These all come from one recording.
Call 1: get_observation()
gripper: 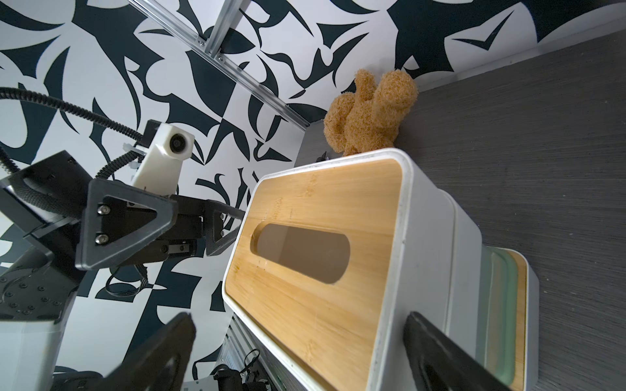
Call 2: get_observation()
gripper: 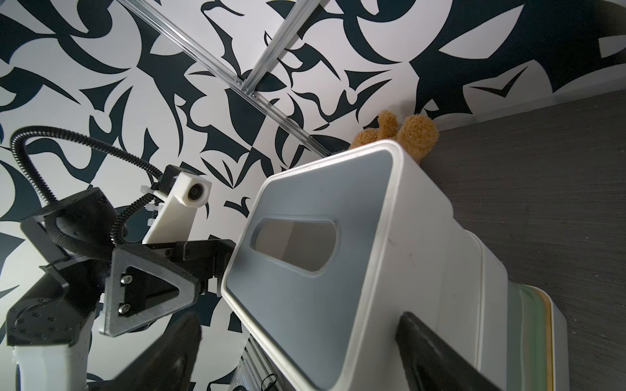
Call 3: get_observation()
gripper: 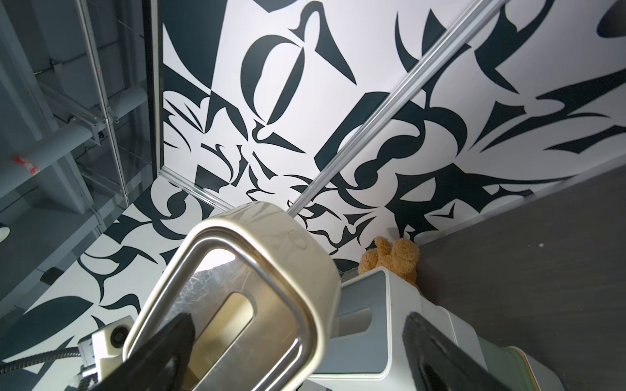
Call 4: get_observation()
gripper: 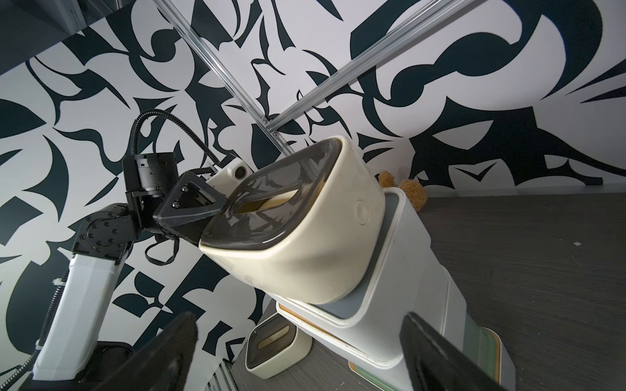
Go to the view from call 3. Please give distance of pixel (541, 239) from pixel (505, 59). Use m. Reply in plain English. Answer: The estimated distance from pixel (505, 59) to pixel (541, 239) is 0.36 meters.
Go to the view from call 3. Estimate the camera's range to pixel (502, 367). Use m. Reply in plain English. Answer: Seen from the camera, pixel (502, 367) lies at a depth of 0.31 meters.
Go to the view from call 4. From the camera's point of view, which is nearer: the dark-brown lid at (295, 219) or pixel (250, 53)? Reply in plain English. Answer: Of the two, the dark-brown lid at (295, 219) and pixel (250, 53), the one nearest the camera is the dark-brown lid at (295, 219).
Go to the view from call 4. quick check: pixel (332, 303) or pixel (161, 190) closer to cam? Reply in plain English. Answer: Between pixel (332, 303) and pixel (161, 190), the lens is nearest to pixel (332, 303).
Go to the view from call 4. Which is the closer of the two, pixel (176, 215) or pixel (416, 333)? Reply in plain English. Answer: Between pixel (416, 333) and pixel (176, 215), the nearer to the camera turns out to be pixel (416, 333).
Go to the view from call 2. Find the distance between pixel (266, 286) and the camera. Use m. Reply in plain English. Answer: Relative to the camera, pixel (266, 286) sits at a depth of 0.16 meters.
